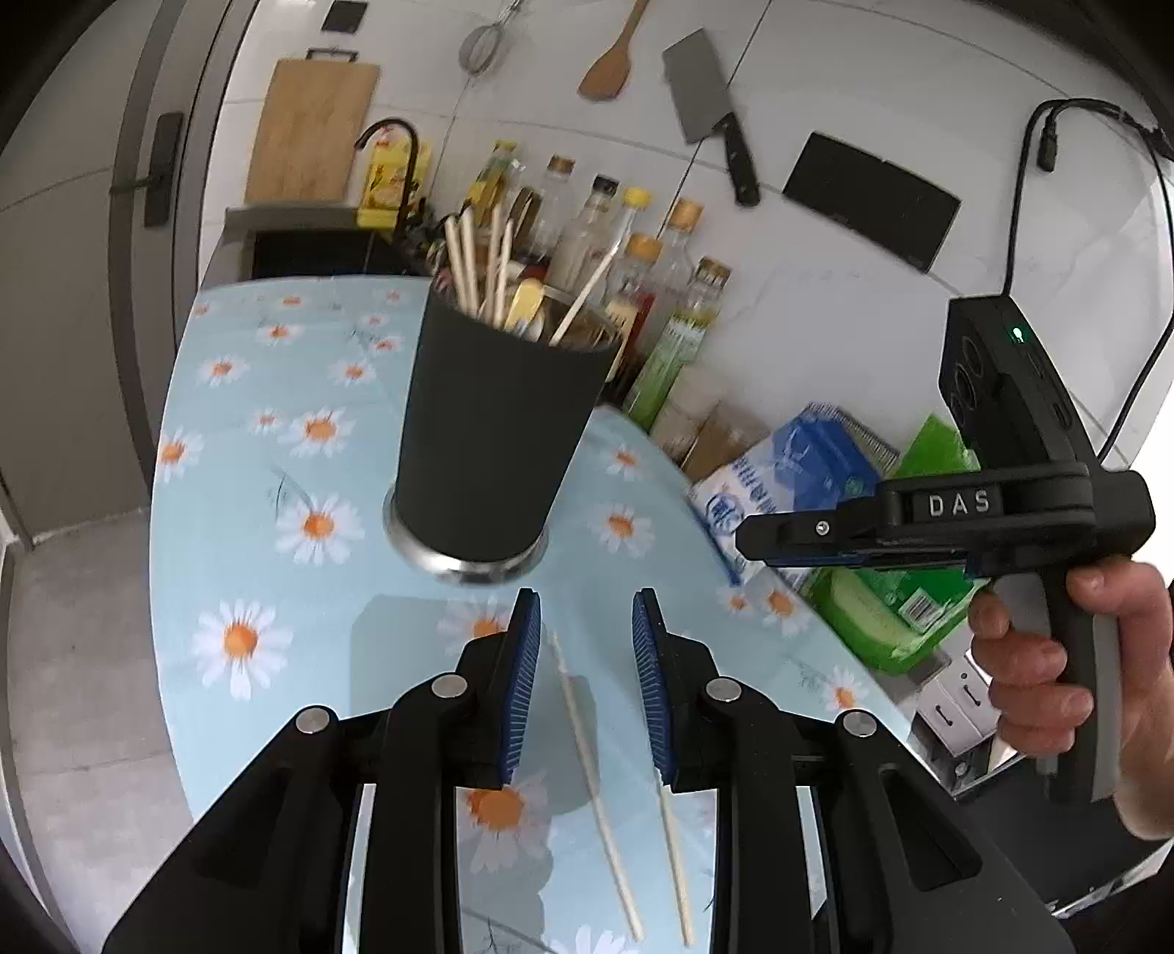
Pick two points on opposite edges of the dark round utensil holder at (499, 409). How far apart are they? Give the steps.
Physical size ≈ 9.7 cm
Edge pixels: (405, 413), (574, 448)
Apparent size = √((574 - 405)² + (448 - 413)²) = 173 px
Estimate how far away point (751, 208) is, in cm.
40.0
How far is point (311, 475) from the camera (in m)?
0.287
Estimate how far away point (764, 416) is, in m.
0.450
